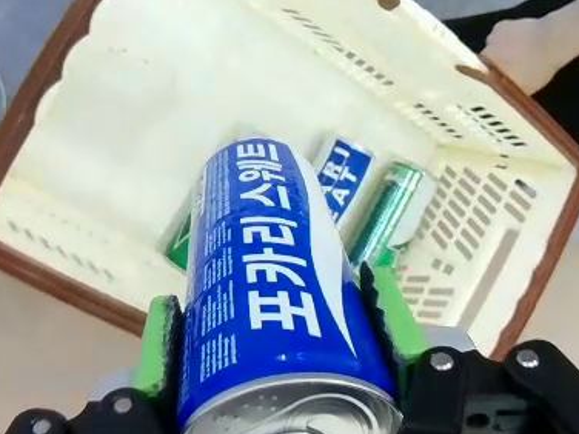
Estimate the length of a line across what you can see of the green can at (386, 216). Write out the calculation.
Actual size ≈ 5.3 cm
Edges: (369, 208), (415, 231)
Size in pixels = √((415 - 369)² + (231 - 208)²) = 51 px
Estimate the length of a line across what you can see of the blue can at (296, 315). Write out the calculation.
Actual size ≈ 4.3 cm
Edges: (184, 322), (364, 311)
Size in pixels = √((364 - 184)² + (322 - 311)²) = 180 px
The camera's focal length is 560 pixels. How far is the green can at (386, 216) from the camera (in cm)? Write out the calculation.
Distance from the camera = focal length · actual size / size in pixels = 560 · 5.3 / 51 = 58.2 cm
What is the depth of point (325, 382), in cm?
9.9
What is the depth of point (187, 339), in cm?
12.5
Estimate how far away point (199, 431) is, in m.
0.10
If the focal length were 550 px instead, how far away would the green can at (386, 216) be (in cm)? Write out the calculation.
Distance from the camera = focal length · actual size / size in pixels = 550 · 5.3 / 51 = 57.2 cm
